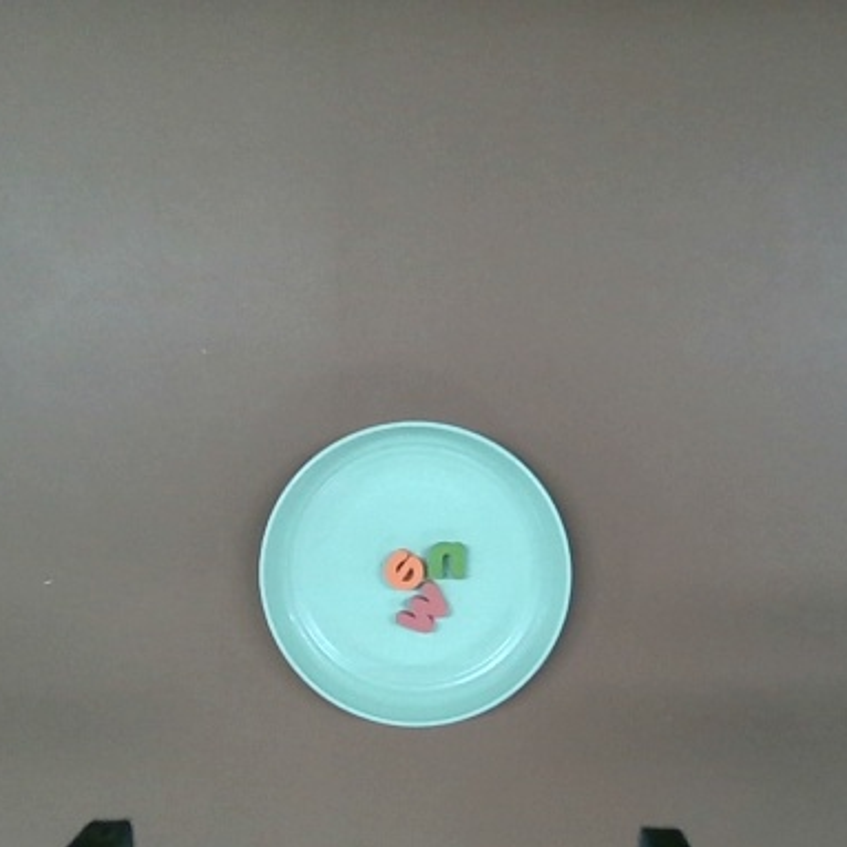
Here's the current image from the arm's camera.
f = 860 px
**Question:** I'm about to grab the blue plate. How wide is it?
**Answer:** 19.8 cm

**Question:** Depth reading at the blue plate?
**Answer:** 55.5 cm

